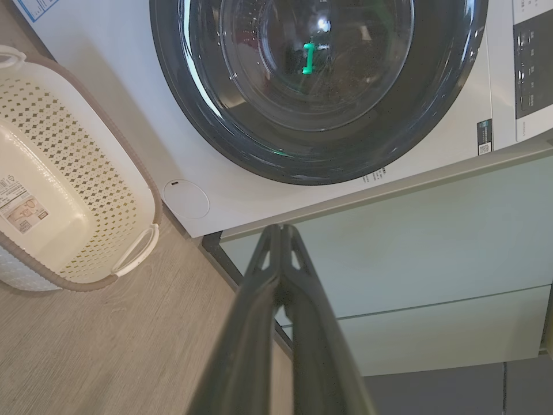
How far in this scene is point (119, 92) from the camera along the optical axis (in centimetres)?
54.2

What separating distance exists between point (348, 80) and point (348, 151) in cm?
12.1

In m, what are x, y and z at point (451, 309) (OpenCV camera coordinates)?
(0.498, 0.291, 0.782)

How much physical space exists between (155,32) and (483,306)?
99.2 cm

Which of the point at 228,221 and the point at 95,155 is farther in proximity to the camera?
the point at 228,221

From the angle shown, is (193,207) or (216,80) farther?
(193,207)

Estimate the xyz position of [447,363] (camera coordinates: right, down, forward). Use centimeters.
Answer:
(59.3, 54.4, 95.5)

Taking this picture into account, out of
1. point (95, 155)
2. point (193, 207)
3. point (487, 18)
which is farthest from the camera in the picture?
point (193, 207)

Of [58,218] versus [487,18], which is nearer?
[487,18]

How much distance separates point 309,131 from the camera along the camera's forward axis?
1.658 ft

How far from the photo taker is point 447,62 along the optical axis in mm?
401

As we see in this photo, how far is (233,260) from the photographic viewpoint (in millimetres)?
786

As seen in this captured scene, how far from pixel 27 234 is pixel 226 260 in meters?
0.461

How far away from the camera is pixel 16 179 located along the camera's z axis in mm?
439

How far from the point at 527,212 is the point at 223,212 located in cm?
66.0

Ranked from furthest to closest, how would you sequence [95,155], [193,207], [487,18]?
[193,207] → [95,155] → [487,18]

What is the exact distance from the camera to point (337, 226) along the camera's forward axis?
0.650m

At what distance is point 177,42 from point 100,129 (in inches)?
7.33

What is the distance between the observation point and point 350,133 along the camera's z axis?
1.617 ft

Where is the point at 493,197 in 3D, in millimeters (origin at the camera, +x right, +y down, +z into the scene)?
(438, -20, 543)

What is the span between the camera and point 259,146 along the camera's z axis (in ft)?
1.695

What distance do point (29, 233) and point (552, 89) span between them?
86.9 cm

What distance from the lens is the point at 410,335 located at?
2.904 ft
